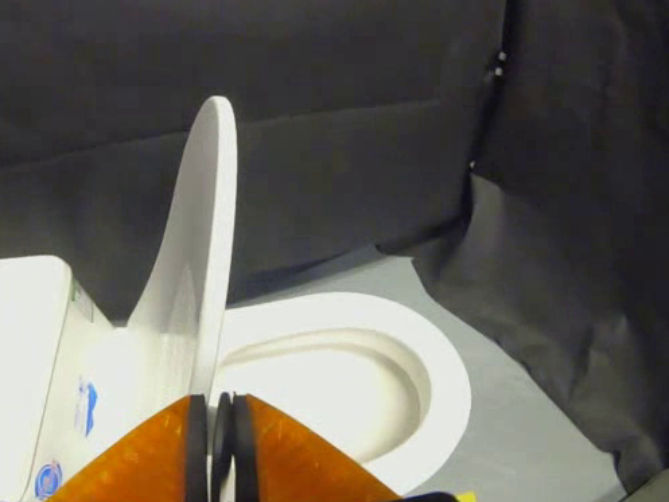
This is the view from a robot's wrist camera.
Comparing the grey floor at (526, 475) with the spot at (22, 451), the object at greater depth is the grey floor at (526, 475).
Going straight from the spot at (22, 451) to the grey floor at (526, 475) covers 102 cm.
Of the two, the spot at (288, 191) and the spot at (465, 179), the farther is the spot at (465, 179).
